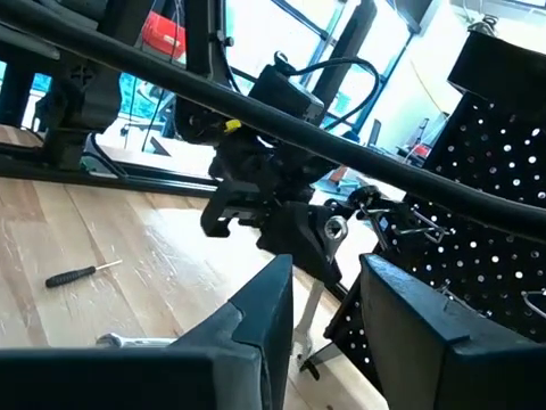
Could you figure out which of the surface at (88, 169) and the surface at (38, 226) is farther away?
Answer: The surface at (88, 169).
Depth comparison between the surface at (123, 40) and the surface at (381, 372): which is farther?
Answer: The surface at (123, 40).
Camera-to-surface at (511, 82) range in inches?
Answer: 10.4 inches.
